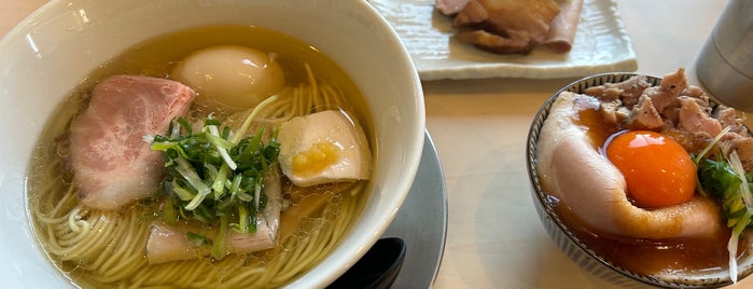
The orange yolk near (653,168) is roughly 0.042 metres across.
The Euclidean distance from the orange yolk near (653,168) to the soft-boiled egg half near (231,77) measures 0.192 metres.
In the real world, the longest dimension of the soft-boiled egg half near (231,77) is about 0.053 metres.
